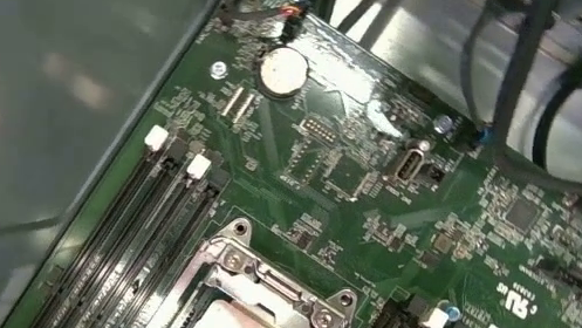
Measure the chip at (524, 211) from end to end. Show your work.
True size ~ 1.4 cm
Edges: (514, 227), (531, 201)
Size in the image = sqrt((531 - 514)**2 + (227 - 201)**2) = 31 px
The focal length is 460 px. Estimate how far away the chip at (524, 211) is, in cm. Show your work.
Distance = focal length * true size / size in the image = 460 * 1.4 / 31 = 20.8 cm
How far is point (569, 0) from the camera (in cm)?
13.0
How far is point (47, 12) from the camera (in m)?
0.10
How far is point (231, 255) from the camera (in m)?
0.20
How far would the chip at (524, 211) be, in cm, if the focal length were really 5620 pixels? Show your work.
Distance = focal length * true size / size in the image = 5620 * 1.4 / 31 = 253.8 cm
